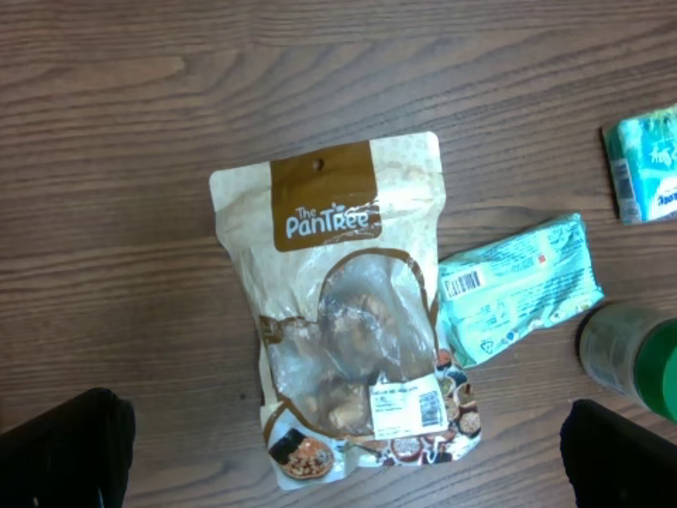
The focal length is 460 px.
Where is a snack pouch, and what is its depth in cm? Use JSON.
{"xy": [326, 213], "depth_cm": 29.0}
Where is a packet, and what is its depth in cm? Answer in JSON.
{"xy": [518, 284], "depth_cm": 32.1}
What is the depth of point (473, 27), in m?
0.327
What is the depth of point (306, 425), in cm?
31.0
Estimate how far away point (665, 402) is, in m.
0.272
